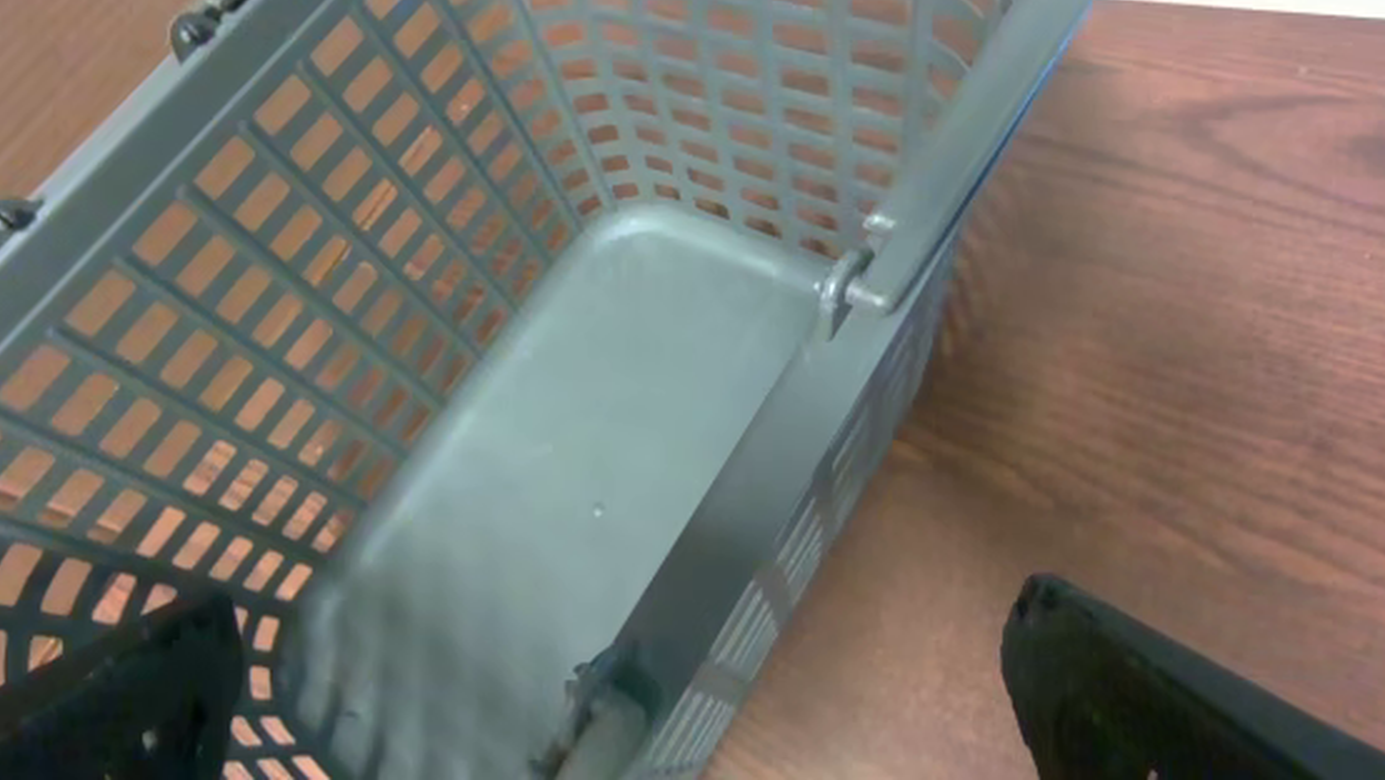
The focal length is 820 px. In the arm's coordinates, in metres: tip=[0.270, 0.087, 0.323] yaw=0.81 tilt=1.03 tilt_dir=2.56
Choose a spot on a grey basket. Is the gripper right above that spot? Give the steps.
Grey basket: pixel (426, 351)
Where the gripper would land: (708, 691)
Gap right in the image ≈ -0.189 m
Gap up in the image ≈ 0.212 m
Image right, in the arm's axes = (cos(yaw), sin(yaw)) = (cos(0.81), sin(0.81)) = (0.689, 0.724)
Image up, in the arm's axes = (-sin(yaw), cos(yaw)) = (-0.724, 0.689)
Move = gap right × image right + gap up × image up = -0.189 × (0.689, 0.724) + 0.212 × (-0.724, 0.689) = (-0.284, 0.009) m
New position = tip + move = (0.270, 0.087) + (-0.284, 0.009) = (-0.014, 0.096) m
Distance to move = √((-0.284)² + 0.009²) = 0.284 m
Lined up (within 0.02 m)? 0.284 ≥ 0.02, so no
